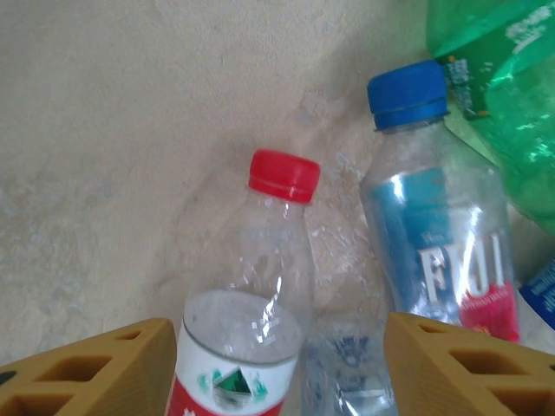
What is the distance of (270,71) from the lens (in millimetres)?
168

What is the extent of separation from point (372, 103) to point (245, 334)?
111mm

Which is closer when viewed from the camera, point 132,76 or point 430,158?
point 430,158

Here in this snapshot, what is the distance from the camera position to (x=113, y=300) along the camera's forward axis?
211mm

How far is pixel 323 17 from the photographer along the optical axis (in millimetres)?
160

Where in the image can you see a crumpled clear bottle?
(347,372)

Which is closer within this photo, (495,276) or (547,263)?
(495,276)

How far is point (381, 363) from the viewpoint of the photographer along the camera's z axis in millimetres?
171

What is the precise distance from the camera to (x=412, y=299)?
5.62 inches

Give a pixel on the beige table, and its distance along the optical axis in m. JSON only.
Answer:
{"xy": [104, 131], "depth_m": 0.180}

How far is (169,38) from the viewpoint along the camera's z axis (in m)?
0.165

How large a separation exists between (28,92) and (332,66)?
0.520ft

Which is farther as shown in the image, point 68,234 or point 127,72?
point 68,234

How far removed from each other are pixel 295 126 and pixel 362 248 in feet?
0.259

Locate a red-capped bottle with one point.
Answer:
(252, 286)

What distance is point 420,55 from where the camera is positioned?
164 mm

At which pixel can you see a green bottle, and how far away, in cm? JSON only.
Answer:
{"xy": [495, 95], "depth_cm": 12.8}

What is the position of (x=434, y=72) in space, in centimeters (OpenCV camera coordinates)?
(6.2, -5.2, 13.0)

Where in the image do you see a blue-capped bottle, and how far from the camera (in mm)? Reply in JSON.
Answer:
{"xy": [434, 234], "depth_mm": 130}

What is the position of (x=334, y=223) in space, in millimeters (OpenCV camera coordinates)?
(34, 10, 191)

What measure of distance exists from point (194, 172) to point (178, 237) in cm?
4.1

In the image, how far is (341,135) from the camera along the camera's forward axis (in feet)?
0.579
